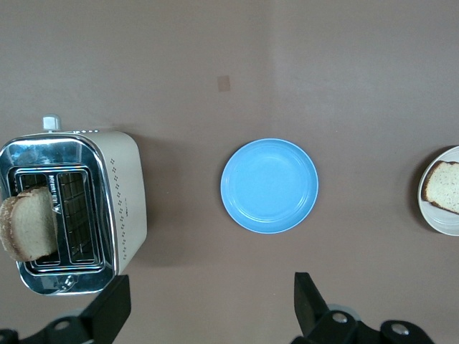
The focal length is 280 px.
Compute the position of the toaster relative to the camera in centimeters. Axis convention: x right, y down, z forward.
(-20.0, -0.9, 39.0)
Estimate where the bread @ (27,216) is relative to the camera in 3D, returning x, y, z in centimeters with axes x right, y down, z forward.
(-28.1, 5.7, 37.9)
